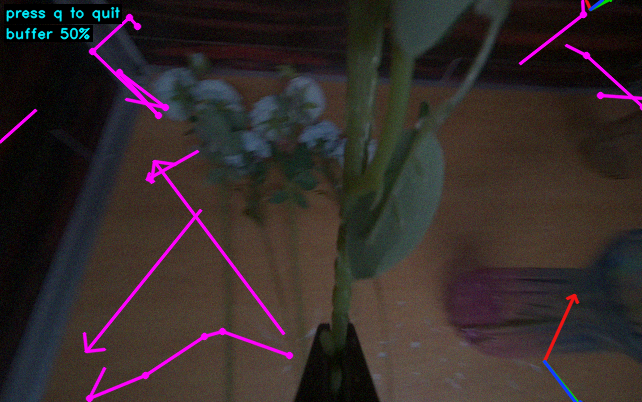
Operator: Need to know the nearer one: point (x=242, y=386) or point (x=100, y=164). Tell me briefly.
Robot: The nearer one is point (x=242, y=386).
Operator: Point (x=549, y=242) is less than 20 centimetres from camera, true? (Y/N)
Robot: N.
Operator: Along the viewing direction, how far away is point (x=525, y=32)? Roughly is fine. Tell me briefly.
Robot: 43 centimetres or so.
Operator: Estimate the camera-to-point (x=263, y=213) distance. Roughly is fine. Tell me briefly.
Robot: 39 centimetres.
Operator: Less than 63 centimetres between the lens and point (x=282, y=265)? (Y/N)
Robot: Y.
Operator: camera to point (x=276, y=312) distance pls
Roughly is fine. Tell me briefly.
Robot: 34 centimetres, roughly.
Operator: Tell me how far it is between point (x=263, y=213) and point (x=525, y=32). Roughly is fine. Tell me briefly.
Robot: It's about 58 centimetres.
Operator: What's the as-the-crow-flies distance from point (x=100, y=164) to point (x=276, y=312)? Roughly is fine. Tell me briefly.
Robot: Looks like 38 centimetres.
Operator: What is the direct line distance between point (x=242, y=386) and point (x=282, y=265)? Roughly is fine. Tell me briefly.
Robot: Just about 14 centimetres.
